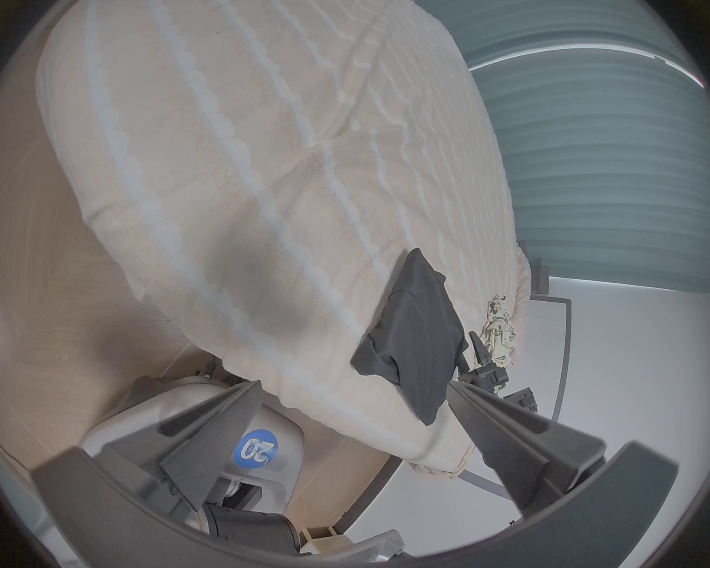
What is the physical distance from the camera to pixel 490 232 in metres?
0.611

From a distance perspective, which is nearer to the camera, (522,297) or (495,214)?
(495,214)

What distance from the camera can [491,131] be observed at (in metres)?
0.754

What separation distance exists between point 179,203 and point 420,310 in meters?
0.264

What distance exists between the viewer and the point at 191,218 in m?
0.111

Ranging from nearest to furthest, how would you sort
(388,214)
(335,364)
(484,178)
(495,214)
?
(335,364), (388,214), (484,178), (495,214)

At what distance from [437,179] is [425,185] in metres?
0.058

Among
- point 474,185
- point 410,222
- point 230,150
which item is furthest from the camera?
point 474,185

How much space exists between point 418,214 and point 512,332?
0.672 meters

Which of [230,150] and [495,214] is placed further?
[495,214]

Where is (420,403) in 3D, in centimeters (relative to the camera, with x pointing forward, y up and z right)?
(29.8, -20.0, 11.1)

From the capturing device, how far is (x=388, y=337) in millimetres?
209

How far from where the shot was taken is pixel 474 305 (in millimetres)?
504

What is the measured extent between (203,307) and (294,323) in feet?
0.248

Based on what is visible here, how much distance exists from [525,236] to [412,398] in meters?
1.884

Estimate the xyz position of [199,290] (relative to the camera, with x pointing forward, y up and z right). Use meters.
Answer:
(0.121, -0.004, -0.111)

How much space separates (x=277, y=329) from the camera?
0.160 metres

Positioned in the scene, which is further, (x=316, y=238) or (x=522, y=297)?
(x=522, y=297)

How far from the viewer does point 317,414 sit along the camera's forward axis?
0.697 feet

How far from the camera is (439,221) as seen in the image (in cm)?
33.5

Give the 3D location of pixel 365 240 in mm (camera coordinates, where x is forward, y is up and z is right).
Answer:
(221, 48, 12)

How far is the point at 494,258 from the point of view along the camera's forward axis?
662 millimetres

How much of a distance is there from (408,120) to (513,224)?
1212 millimetres
